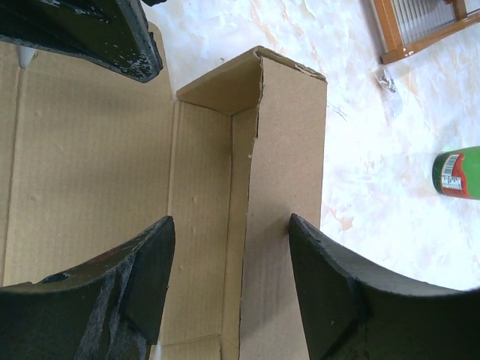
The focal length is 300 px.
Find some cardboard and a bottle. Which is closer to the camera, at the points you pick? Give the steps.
Cardboard: at (106, 154), depth ≈ 18.9 cm
Bottle: at (455, 172), depth ≈ 36.4 cm
Compare the depths: 18.9 < 36.4
Closer: cardboard
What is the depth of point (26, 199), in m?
0.167
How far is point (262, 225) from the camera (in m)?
0.141
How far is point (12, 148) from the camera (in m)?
0.164
